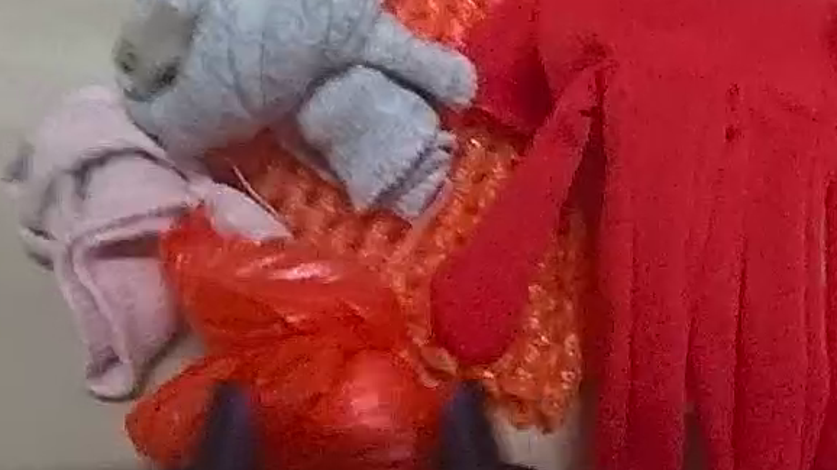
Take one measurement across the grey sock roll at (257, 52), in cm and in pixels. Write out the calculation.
Physical span ≈ 7.1 cm
Edge pixels: (129, 20), (467, 105)
Span in the image = sqrt((467 - 129)^2 + (105 - 20)^2) = 349 px
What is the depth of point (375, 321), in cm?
13.0
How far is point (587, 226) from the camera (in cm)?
15.5
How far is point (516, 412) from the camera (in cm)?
15.9
